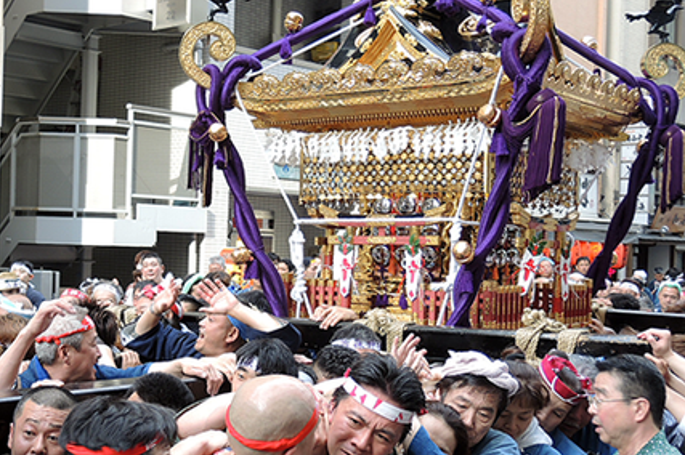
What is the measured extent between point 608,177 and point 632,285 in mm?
11105

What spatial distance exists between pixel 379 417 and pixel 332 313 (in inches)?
105

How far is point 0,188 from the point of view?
12804 millimetres

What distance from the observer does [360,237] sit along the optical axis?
7198 millimetres

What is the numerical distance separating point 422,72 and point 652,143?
2.56 meters

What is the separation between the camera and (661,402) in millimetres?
3240

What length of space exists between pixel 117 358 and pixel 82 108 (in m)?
9.38

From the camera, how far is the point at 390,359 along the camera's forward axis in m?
2.93

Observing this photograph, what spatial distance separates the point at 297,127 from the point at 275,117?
0.24 meters

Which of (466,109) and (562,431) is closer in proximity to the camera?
(562,431)

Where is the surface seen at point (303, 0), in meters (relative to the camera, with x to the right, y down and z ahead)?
(-0.73, -4.25, 16.48)

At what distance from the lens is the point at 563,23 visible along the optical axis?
64.9ft

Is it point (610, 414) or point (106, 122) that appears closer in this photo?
point (610, 414)

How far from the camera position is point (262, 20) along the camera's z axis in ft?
51.7

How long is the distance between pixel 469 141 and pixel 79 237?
24.6ft

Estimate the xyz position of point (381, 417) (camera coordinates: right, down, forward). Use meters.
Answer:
(0.12, 0.60, 2.74)

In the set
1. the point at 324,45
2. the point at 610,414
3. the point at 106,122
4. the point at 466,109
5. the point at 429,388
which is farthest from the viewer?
the point at 324,45

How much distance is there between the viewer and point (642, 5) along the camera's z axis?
2262cm

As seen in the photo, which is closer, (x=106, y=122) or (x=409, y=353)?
(x=409, y=353)

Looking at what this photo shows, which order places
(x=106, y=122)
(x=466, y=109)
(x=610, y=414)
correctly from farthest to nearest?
1. (x=106, y=122)
2. (x=466, y=109)
3. (x=610, y=414)

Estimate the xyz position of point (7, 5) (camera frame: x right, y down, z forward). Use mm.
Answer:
(-4880, -3237, 12581)

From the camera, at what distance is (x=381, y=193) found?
7170 millimetres

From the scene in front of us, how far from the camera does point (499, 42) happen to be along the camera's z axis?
6.22m
